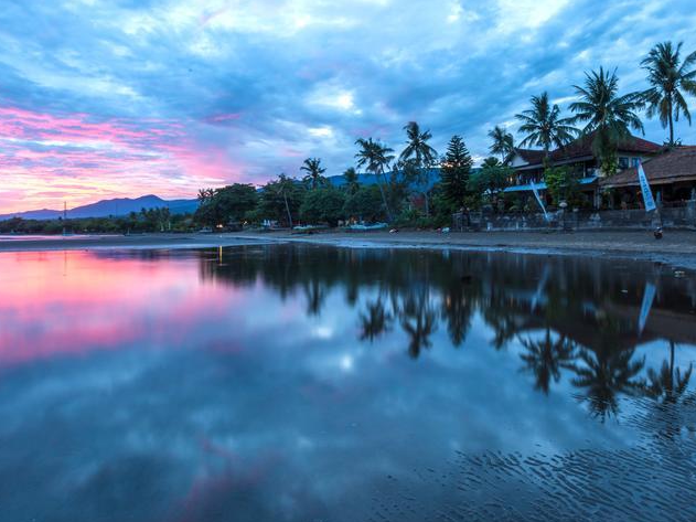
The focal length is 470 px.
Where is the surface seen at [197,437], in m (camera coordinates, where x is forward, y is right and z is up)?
(4.65, -1.41, -1.65)

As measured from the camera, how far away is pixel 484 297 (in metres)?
12.2

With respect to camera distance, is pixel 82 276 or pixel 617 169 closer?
pixel 82 276

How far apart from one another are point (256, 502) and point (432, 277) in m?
14.1

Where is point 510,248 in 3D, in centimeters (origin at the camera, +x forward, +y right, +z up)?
(3117, 1089, 90)

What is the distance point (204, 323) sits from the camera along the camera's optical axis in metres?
9.94

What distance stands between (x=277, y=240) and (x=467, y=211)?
27206 millimetres

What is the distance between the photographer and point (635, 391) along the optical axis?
210 inches

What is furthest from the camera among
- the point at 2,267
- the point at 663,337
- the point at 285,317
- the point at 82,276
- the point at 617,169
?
the point at 617,169

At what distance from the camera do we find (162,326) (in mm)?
9736

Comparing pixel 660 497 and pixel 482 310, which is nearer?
pixel 660 497

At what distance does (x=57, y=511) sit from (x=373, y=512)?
2186 mm

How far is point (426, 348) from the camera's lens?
767cm

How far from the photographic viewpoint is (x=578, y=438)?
169 inches

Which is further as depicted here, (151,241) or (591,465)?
(151,241)

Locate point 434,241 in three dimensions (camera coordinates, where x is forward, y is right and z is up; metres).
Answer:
(40.64, 7.55, 1.85)

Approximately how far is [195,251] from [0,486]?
37.1 metres

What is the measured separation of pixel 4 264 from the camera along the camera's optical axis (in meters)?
26.6

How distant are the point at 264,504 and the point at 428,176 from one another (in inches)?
2922

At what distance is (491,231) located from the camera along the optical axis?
144ft

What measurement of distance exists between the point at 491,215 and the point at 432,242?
27.9 ft

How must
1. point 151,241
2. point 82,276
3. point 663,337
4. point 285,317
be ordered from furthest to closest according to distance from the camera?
point 151,241, point 82,276, point 285,317, point 663,337

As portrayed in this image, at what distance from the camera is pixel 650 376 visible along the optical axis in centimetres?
580
